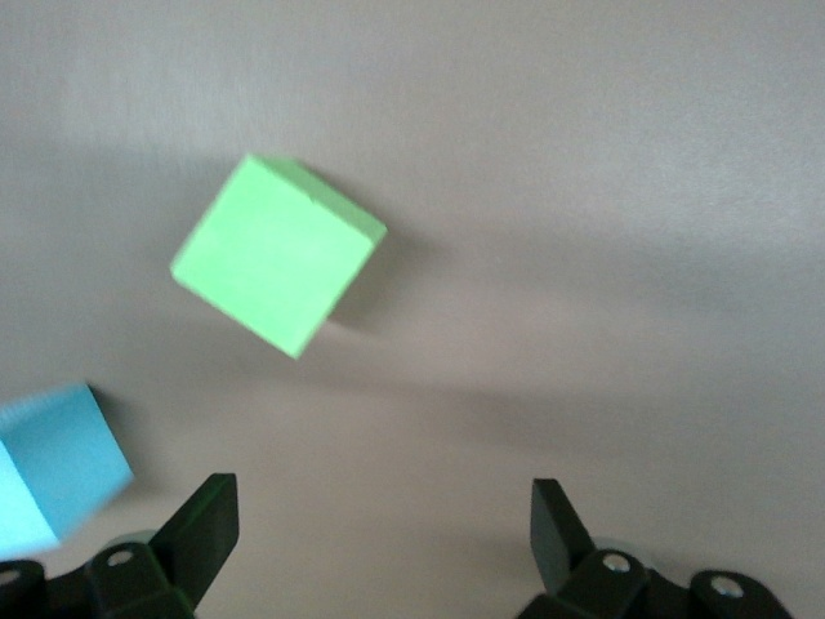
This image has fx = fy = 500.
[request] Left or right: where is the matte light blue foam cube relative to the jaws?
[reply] Left
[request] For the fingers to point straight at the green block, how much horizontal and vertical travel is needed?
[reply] Left: 4.4 centimeters; up: 8.6 centimeters
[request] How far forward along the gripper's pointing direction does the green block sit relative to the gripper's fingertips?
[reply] About 3.9 centimeters
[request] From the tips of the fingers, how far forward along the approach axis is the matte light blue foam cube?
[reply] About 8.5 centimeters
